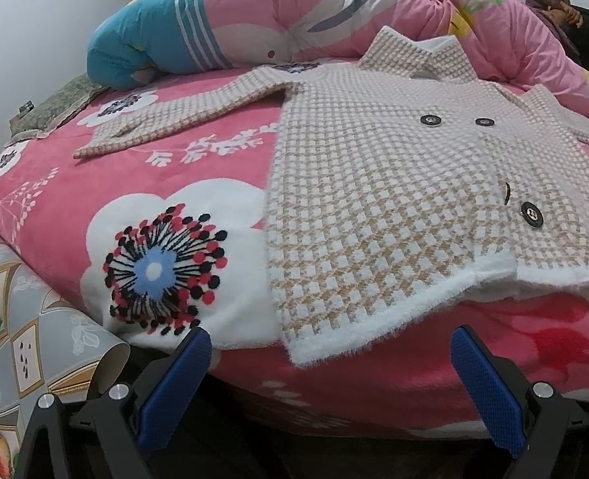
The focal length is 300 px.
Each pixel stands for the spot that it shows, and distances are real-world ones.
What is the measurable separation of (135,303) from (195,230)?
8.3 cm

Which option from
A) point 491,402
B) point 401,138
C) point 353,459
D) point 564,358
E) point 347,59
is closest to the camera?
point 491,402

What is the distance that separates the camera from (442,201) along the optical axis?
0.630 ft

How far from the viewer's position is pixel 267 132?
36.2 centimetres

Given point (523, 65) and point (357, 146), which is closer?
point (357, 146)

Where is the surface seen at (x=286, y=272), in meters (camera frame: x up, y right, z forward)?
(-0.022, -0.006, 0.201)

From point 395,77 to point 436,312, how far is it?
1.596ft

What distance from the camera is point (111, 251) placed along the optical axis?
247mm

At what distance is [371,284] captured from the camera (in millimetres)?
183

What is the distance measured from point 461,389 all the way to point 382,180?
17.5 cm

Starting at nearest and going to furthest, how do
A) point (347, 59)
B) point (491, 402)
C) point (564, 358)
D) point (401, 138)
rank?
point (491, 402) < point (564, 358) < point (401, 138) < point (347, 59)

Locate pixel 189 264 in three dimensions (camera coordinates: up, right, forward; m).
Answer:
(-0.019, -0.084, 0.227)

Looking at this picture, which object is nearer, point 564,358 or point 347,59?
point 564,358

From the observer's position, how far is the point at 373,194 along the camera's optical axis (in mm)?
220

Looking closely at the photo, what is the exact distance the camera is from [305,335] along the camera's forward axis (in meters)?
0.178

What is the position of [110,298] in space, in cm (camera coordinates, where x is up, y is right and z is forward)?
(-5.2, -17.3, 23.7)

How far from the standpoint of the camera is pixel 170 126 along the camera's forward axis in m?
0.396

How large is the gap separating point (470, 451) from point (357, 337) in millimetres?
553

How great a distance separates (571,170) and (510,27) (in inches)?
20.08

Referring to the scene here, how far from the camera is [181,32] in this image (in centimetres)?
54.6

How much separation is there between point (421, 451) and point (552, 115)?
733 mm

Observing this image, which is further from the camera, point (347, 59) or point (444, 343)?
point (347, 59)

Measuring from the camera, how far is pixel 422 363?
0.598 ft
